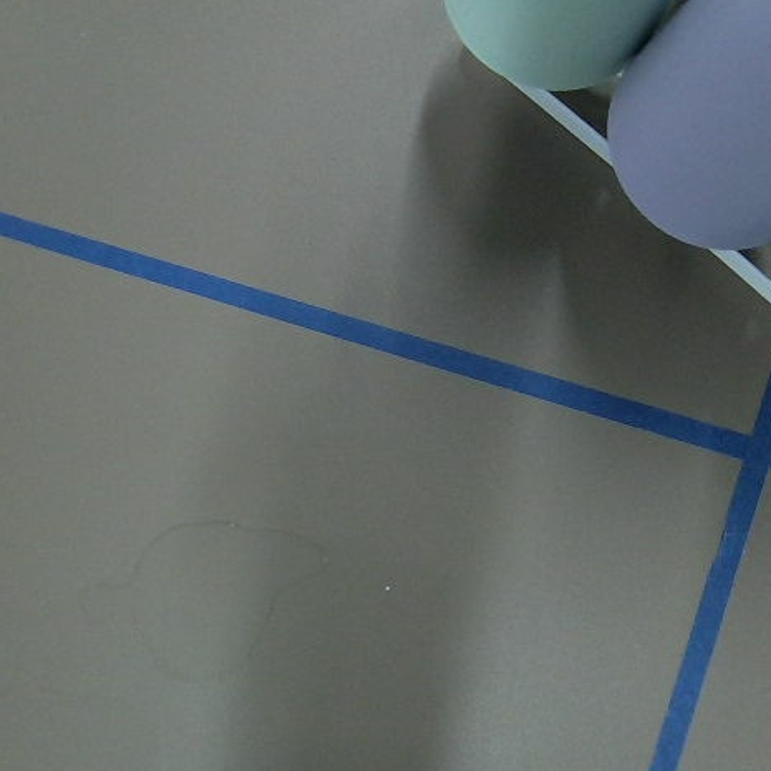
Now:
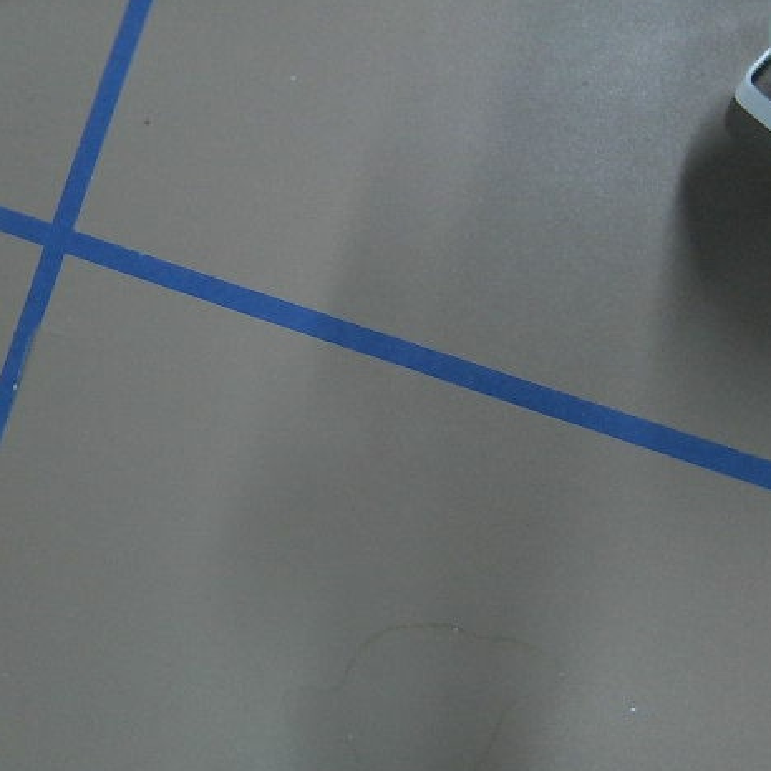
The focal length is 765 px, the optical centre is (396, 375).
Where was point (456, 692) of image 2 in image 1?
[234, 579]
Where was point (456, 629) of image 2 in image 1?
[233, 523]
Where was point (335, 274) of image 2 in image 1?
[123, 209]
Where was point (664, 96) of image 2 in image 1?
[406, 44]
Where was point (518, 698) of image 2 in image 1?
[288, 582]
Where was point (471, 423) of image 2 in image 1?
[244, 338]
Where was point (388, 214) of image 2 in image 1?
[169, 154]
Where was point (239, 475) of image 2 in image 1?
[40, 393]
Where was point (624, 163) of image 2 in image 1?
[372, 103]
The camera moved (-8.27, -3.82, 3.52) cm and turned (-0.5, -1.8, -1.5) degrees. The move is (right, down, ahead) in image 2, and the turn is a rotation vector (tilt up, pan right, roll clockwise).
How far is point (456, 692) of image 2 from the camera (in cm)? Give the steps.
In image 1: (234, 579)
Lens distortion: small
Without the rotation = (234, 579) rotated by (0.5, 1.8, 1.5) degrees = (254, 567)
Disparity in x = 254 - 456 = -202 px
Pixels from centre = 254 - 396 = -142 px
Depth = (focal length * move right - pixels from centre * move ahead) / disparity = (765 * (-8.27) - (-142) * 3.52) / (-202) = (-6326.55 - (-499.84)) / (-202) = -5826.71 / (-202) = 28.8 cm
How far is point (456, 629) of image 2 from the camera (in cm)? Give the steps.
In image 1: (233, 523)
Lens distortion: small
Without the rotation = (233, 523) rotated by (0.5, 1.8, 1.5) degrees = (255, 511)
Disparity in x = 255 - 456 = -201 px
Pixels from centre = 255 - 396 = -141 px
Depth = (focal length * move right - pixels from centre * move ahead) / disparity = (765 * (-8.27) - (-141) * 3.52) / (-201) = (-6326.55 - (-496.32)) / (-201) = -5830.23 / (-201) = 29.0 cm
